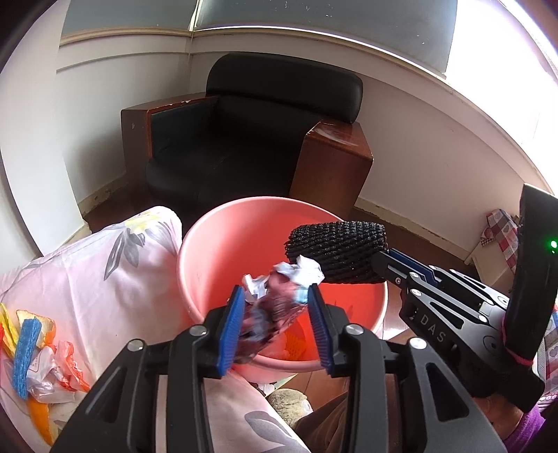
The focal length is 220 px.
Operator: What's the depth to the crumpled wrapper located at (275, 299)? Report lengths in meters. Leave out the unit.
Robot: 0.118
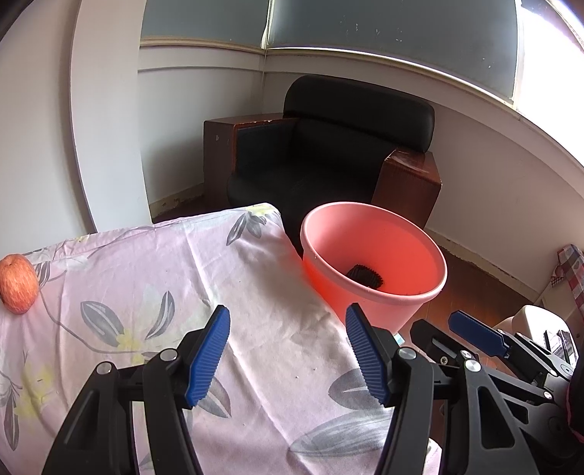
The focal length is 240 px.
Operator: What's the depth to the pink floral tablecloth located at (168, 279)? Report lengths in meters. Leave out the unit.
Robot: 0.262
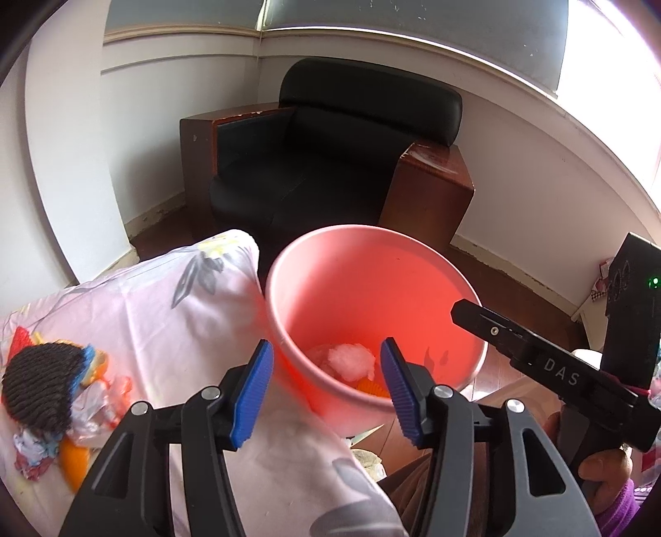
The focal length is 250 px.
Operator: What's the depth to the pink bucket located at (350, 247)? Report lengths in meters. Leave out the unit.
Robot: 0.316
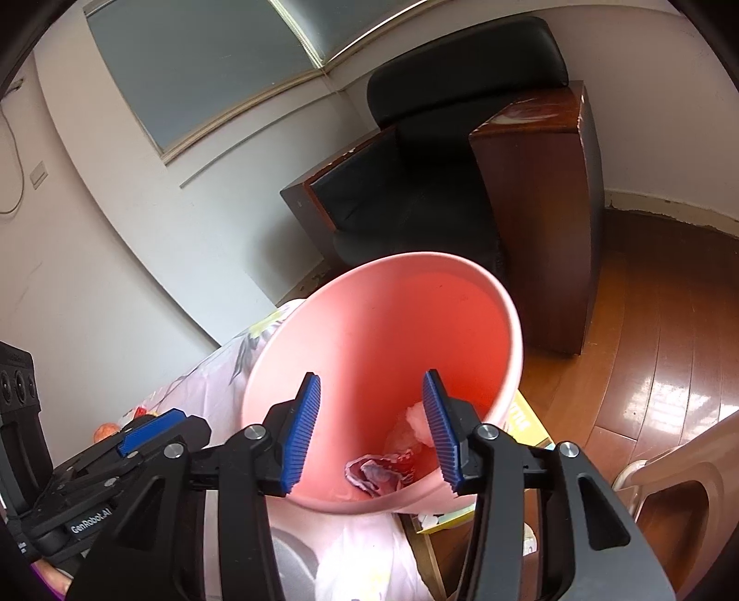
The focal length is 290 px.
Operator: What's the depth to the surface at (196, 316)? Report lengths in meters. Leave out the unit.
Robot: 0.914
